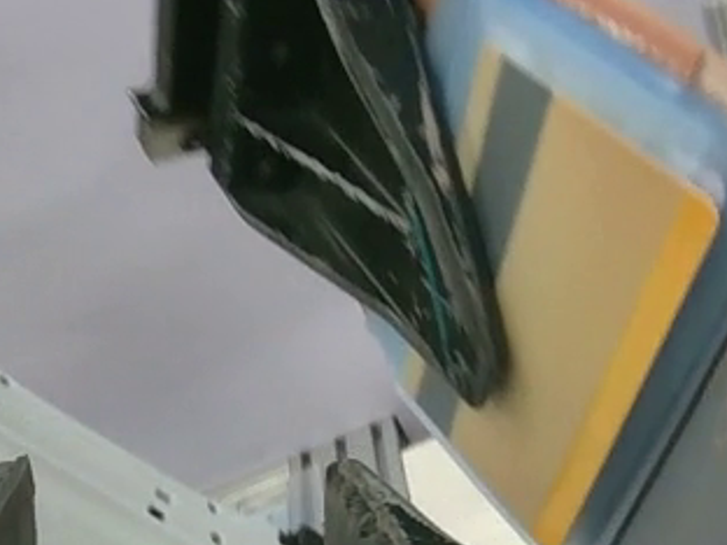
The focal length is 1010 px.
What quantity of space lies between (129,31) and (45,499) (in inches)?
13.44

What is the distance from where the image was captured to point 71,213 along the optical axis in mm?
685

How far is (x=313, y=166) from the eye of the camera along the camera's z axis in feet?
0.731

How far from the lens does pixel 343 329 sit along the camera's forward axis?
74.8 cm

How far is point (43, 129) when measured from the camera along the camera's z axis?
656 mm

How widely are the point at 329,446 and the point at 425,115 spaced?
2.027 ft

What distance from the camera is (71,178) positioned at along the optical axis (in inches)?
26.51

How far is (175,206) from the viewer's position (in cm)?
69.1

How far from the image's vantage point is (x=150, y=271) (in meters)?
0.711

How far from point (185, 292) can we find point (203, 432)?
0.125 m

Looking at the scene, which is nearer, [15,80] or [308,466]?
[15,80]

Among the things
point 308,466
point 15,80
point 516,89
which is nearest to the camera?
point 516,89

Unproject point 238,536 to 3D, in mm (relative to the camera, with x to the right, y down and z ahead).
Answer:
(-56, 118, 439)

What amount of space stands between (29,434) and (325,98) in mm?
248

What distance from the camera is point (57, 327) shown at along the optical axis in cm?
72.4

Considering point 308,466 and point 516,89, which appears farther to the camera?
point 308,466

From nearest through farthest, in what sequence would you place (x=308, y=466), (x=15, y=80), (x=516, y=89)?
(x=516, y=89)
(x=15, y=80)
(x=308, y=466)

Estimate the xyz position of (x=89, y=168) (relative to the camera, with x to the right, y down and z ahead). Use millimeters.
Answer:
(-187, -71, 673)

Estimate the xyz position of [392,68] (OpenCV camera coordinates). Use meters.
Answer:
(0.004, -0.037, 0.190)

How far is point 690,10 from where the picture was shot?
66.9 centimetres

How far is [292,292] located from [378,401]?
11.7cm

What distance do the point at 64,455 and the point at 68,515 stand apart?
1.00 inches
